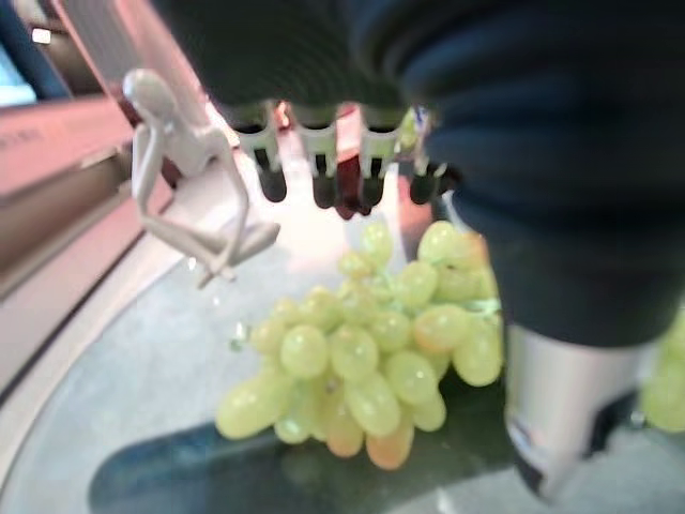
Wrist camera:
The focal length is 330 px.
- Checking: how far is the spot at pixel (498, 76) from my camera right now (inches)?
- 1.7 inches
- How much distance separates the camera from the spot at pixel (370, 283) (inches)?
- 7.3 inches
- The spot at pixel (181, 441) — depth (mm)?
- 199 millimetres
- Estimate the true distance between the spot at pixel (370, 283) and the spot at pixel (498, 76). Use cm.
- 14.5 centimetres
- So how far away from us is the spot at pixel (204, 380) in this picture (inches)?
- 9.4 inches
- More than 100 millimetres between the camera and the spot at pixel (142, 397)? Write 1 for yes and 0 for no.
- 1
